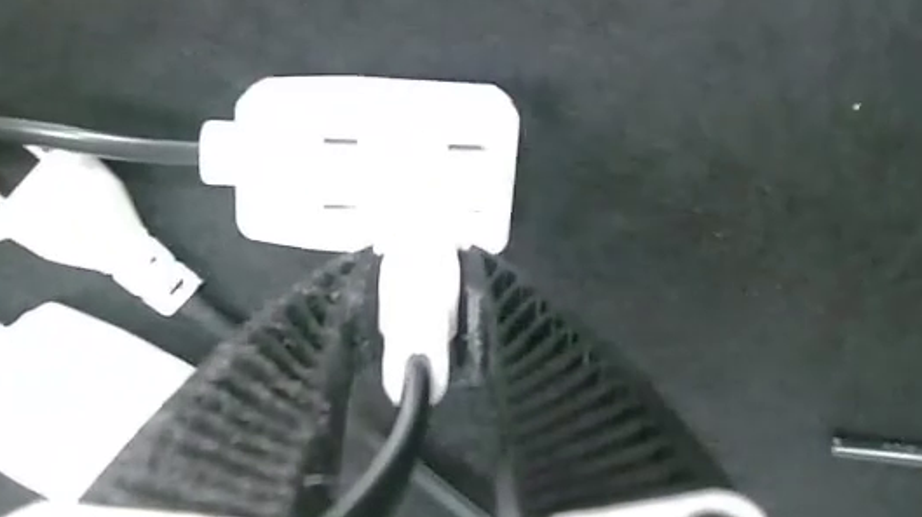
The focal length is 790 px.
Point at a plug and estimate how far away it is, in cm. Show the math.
Pixel: (72, 214)
Edges: (50, 260), (95, 156)
Size in pixels = sqrt((95 - 50)**2 + (260 - 156)**2) = 113 px
Real size ~ 2.3 cm
Distance from the camera = focal length * real size / size in pixels = 790 * 2.3 / 113 = 16.1 cm
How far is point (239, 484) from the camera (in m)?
0.084
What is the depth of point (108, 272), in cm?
16.0
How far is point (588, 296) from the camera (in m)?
0.166
